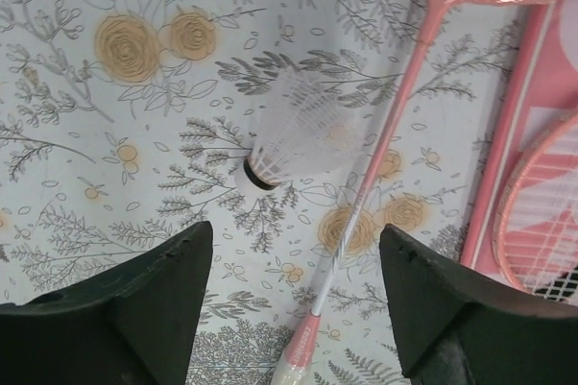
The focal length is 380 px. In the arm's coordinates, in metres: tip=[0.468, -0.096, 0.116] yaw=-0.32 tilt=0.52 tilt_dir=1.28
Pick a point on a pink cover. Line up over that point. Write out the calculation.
Pink cover: at (561, 60)
Where the gripper would land: (298, 158)
Offset right in the image: about 0.143 m
Offset up in the image: about 0.063 m
Image right, in the arm's axes = (cos(yaw), sin(yaw)) = (cos(-0.32), sin(-0.32)) = (0.949, -0.315)
Image up, in the arm's axes = (-sin(yaw), cos(yaw)) = (0.315, 0.949)
Move = offset right * image right + offset up * image up = 0.143 * (0.949, -0.315) + 0.063 * (0.315, 0.949) = (0.156, 0.015) m
New position = tip + move = (0.468, -0.096) + (0.156, 0.015) = (0.624, -0.081) m
Distance to move = sqrt(0.156^2 + 0.015^2) = 0.157 m
Lined up before the move (within 0.02 m)? 0.157 >= 0.02, so no
